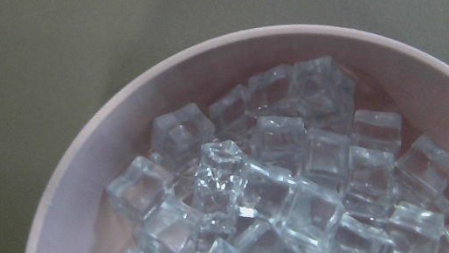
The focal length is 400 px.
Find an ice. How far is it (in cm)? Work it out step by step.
Position in the image: (145, 183)
Opposite edges: (115, 211), (161, 167)
Span in pixels = sqrt((161 - 115)**2 + (211 - 167)**2) = 64 px
Actual span ~ 2.9 cm
Distance from the camera = focal length * actual span / span in pixels = 400 * 2.9 / 64 = 18.1 cm
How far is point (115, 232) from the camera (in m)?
0.196
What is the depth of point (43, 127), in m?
0.244
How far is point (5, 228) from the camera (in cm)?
24.2
